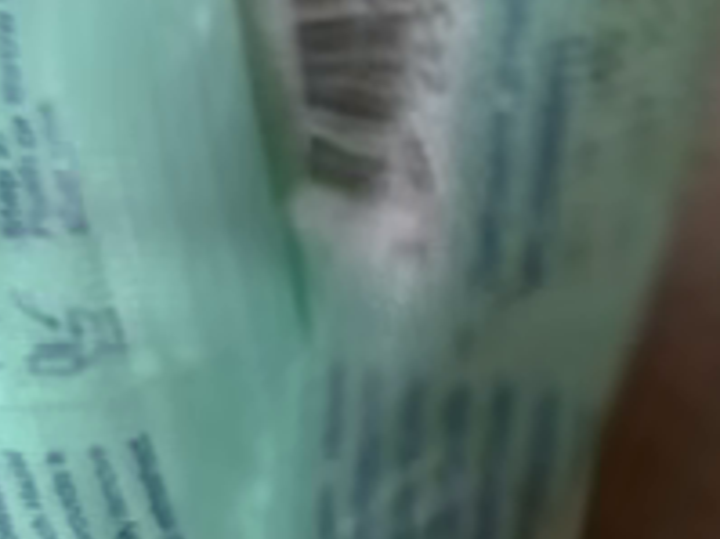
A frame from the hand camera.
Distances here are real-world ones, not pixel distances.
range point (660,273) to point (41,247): 5.8 cm.
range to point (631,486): 11.6 cm.
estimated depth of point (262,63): 9.8 cm.
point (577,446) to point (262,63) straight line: 4.7 cm.
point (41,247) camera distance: 9.5 cm.
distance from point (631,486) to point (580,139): 3.6 cm.
